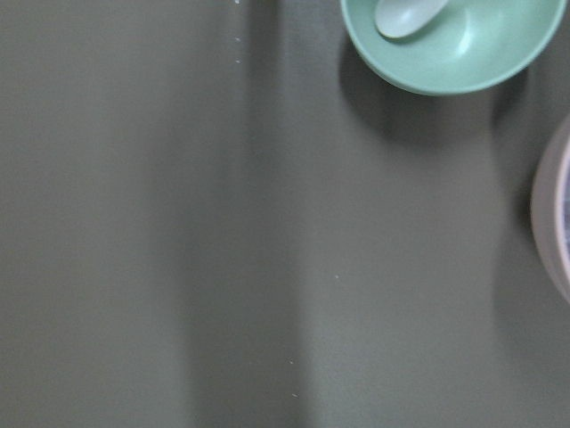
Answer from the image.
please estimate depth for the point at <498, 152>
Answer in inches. 11.9 inches.
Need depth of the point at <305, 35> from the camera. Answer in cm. 31.7 centimeters.
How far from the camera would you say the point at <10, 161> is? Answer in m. 0.341 meters.
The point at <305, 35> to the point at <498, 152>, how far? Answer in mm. 169 millimeters.
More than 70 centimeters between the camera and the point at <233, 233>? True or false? False.
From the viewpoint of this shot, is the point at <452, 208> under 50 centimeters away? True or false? True.
